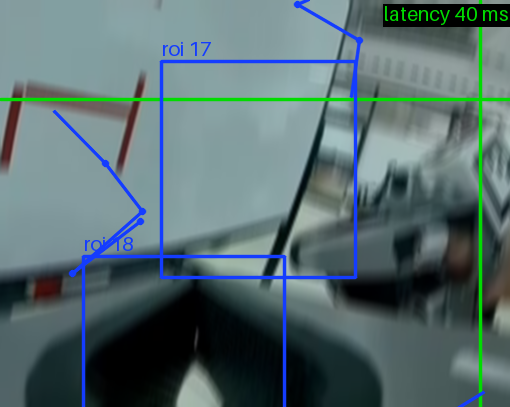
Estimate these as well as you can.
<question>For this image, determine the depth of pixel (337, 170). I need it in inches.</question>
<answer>around 178.5 inches</answer>
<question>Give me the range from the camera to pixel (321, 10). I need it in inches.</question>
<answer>around 24.7 inches</answer>
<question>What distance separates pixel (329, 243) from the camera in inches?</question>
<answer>around 7.7 inches</answer>
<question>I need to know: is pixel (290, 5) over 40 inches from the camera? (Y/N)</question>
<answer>N</answer>
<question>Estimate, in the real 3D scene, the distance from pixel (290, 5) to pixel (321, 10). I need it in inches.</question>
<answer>around 6.7 inches</answer>
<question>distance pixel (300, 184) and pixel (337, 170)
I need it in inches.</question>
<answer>around 150.0 inches</answer>
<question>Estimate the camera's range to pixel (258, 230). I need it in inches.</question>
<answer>around 30.7 inches</answer>
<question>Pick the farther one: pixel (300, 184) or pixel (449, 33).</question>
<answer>pixel (449, 33)</answer>
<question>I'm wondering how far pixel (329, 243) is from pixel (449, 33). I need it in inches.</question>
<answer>around 150.6 inches</answer>
